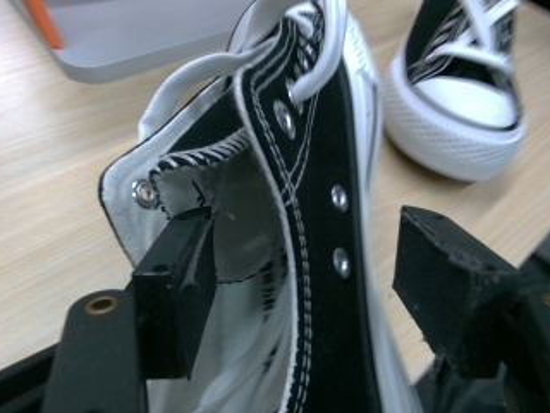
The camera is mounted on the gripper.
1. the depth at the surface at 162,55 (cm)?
27.2
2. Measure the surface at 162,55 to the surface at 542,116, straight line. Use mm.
309
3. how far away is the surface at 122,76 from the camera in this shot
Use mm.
259
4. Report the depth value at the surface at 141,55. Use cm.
26.2
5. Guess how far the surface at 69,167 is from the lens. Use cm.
20.7
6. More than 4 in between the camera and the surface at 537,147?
yes
